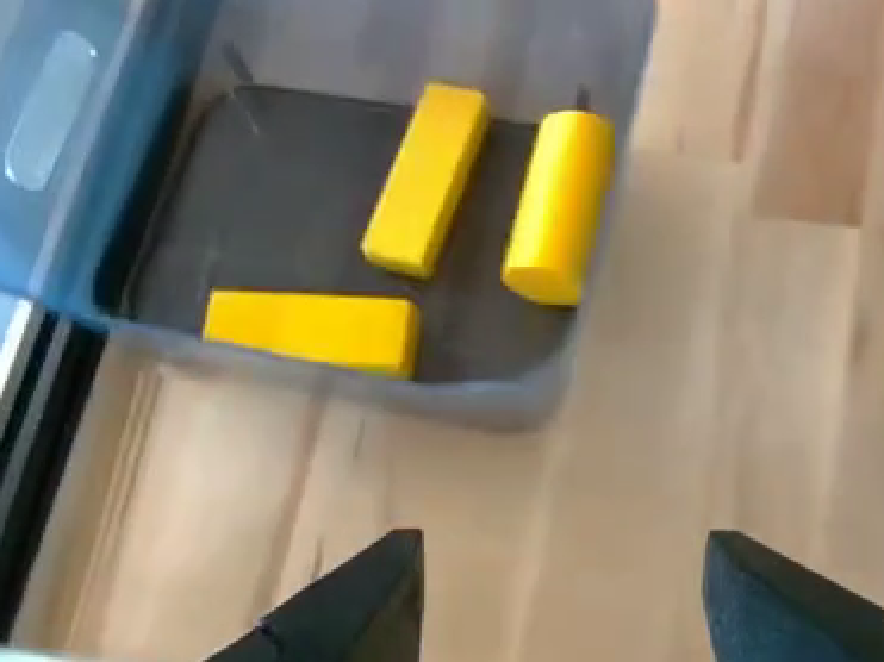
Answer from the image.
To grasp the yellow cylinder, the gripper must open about 1.1 in.
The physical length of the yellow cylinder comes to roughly 2.6 in.
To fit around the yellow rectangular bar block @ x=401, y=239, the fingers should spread 1.0 in.
